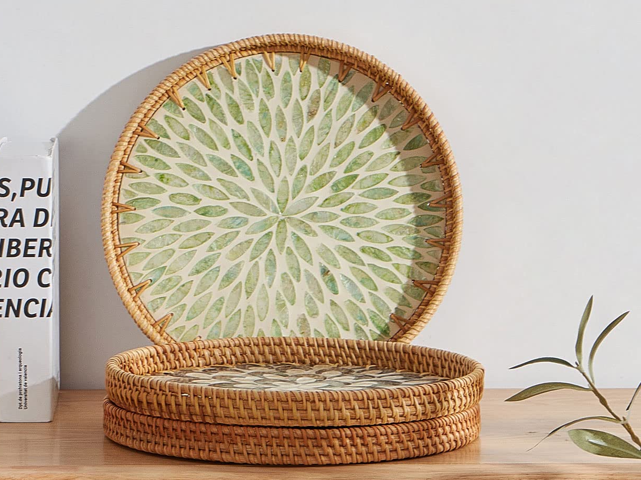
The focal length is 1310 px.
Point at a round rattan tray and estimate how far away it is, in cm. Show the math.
Pixel: (300, 391)
Endpoints: (106, 381), (481, 384)
Size in the image = √((481 - 106)² + (384 - 381)²) = 375 px
Physical size ≈ 29.4 cm
Depth = focal length × physical size / size in the image = 1310 × 29.4 / 375 = 102.7 cm
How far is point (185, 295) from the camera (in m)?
1.196
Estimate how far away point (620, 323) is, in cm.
124.5
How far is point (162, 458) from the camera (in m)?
0.996
